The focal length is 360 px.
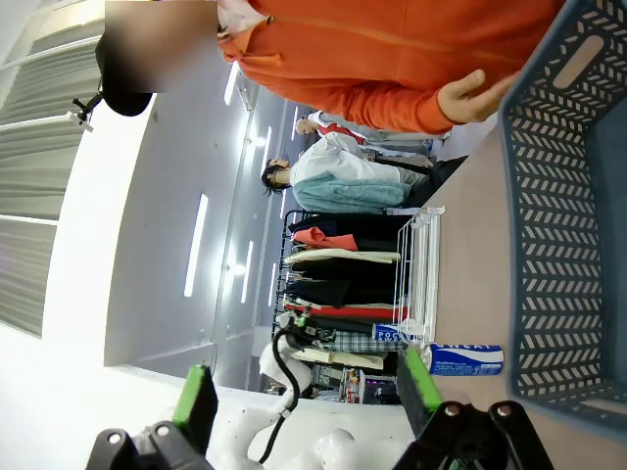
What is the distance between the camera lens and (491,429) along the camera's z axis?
0.268 ft

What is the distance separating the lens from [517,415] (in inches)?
3.10

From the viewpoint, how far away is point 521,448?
6.9 centimetres

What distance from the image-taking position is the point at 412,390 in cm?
11.2

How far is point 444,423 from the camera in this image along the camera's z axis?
86 millimetres

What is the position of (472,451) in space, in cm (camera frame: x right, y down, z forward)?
(4.5, 5.6, 7.9)

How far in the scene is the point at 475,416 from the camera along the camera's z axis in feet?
0.289

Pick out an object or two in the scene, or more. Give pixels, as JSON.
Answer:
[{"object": "grey basket", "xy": [549, 246]}]

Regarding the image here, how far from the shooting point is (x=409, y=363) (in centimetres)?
12.0

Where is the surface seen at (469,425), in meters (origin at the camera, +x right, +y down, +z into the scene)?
(0.046, 0.051, 0.085)

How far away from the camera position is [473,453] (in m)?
0.079
